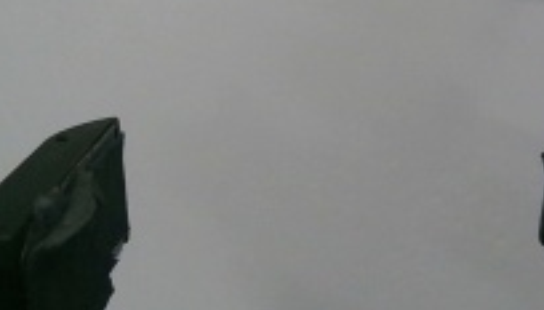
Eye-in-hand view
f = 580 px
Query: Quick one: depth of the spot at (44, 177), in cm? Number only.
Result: 7.9
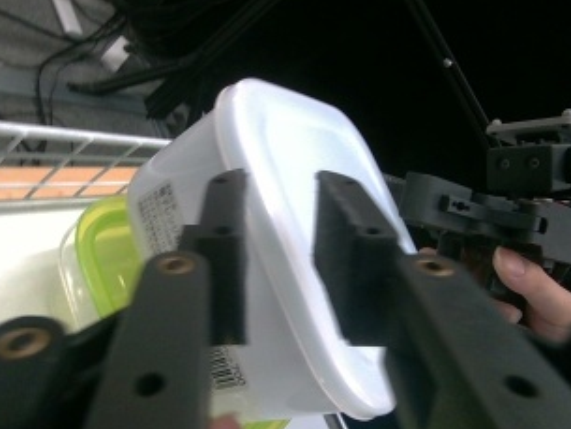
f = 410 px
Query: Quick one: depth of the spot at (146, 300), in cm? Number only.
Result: 6.3
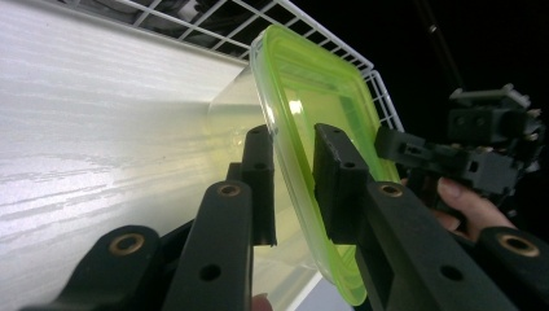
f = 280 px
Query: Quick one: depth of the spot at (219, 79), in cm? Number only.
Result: 16.8
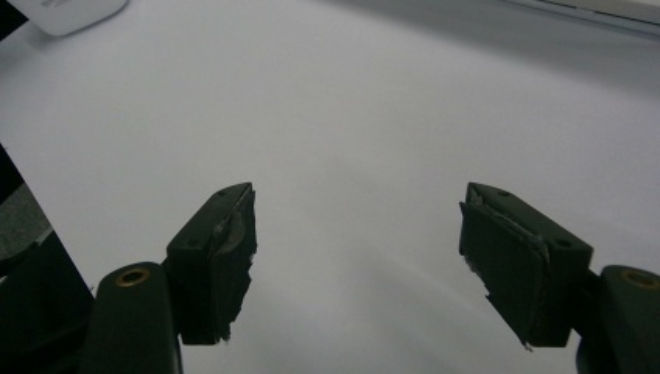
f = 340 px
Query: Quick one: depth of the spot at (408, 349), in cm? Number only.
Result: 15.0
